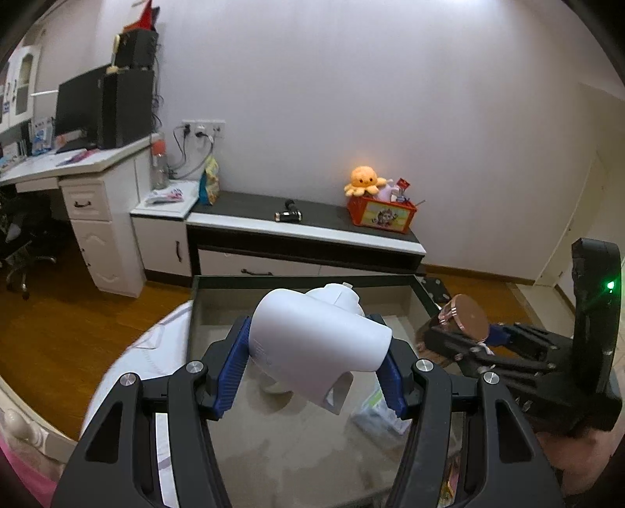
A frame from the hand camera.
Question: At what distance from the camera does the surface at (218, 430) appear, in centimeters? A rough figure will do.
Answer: Around 16 centimeters.

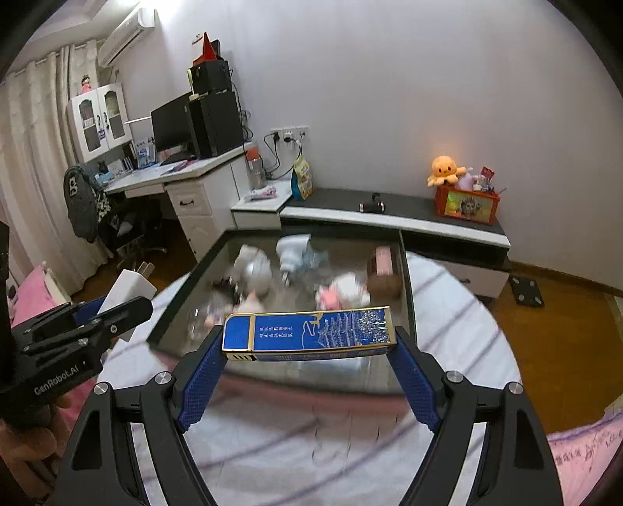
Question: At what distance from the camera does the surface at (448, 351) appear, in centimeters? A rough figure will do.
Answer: Around 23 centimeters.

